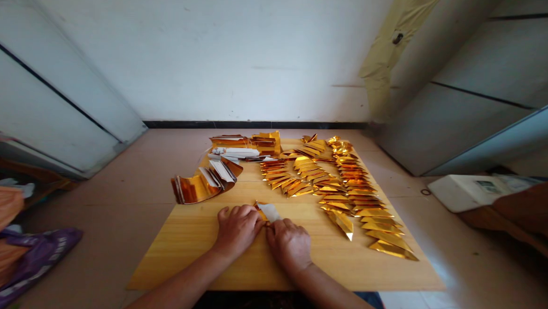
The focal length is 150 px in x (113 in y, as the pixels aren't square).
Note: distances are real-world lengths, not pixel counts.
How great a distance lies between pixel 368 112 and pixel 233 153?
158.6 cm

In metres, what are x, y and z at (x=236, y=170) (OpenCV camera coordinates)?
(-0.117, 0.067, 0.470)

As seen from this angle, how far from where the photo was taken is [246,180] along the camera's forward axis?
1.526 feet

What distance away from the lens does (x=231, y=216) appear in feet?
1.09

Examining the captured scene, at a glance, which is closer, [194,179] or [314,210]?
[314,210]

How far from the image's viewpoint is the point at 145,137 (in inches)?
62.19

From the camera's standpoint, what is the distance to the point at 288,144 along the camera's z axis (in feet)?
2.12

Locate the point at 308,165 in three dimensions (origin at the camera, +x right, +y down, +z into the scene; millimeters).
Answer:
(123, 51, 517)

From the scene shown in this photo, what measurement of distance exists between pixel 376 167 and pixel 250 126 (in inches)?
55.02

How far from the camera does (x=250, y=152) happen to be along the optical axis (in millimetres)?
495

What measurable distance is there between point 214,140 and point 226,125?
1196mm

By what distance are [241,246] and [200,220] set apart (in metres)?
0.15

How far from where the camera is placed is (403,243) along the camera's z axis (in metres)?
0.32

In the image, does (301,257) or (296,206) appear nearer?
(301,257)

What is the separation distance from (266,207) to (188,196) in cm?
20.3

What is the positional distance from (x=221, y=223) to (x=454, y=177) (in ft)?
4.67

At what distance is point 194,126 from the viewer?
5.488ft

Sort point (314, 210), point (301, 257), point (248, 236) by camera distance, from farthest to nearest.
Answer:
point (314, 210)
point (248, 236)
point (301, 257)

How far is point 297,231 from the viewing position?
300 mm

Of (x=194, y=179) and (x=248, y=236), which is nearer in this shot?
(x=248, y=236)

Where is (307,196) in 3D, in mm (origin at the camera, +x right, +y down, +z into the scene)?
(96, 161, 422)

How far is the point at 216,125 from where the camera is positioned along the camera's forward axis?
5.548 ft

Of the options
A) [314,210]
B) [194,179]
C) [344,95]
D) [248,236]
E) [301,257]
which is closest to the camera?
[301,257]
